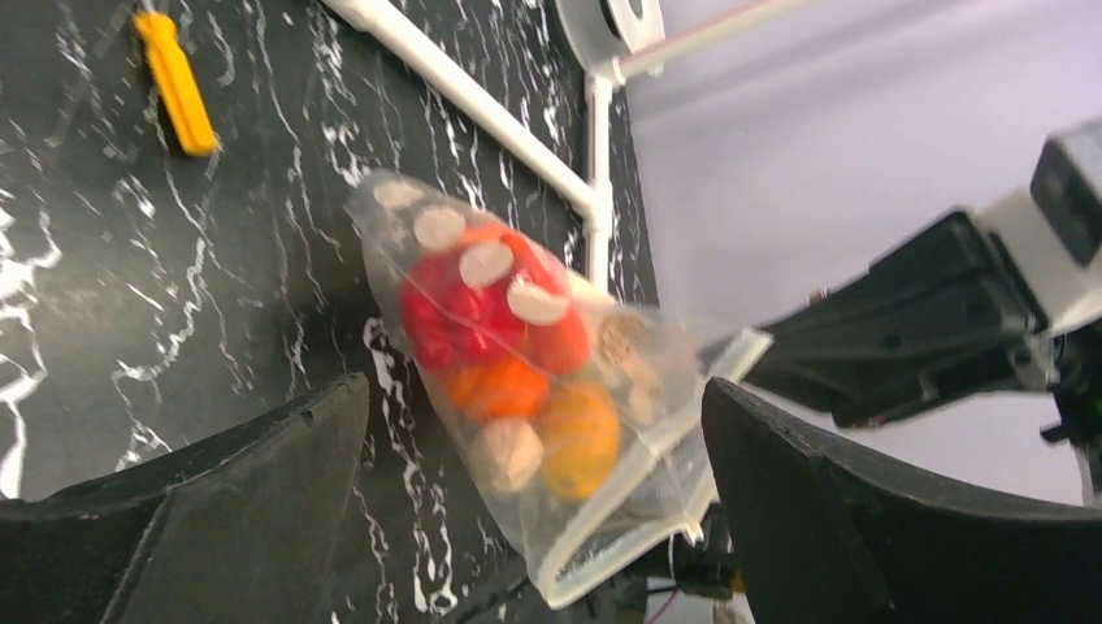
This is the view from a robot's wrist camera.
The displacement taking the orange pumpkin at (495, 390) to the yellow oblong fake fruit at (580, 421), expressed in the camera's left/right, up/down and forward/back, is 4.2cm right, 1.2cm down and 2.3cm back.
In camera directions, the bag at (564, 373) must be moved to the yellow oblong fake fruit at (580, 421) by 0.7cm right, 2.2cm down and 0.5cm back.
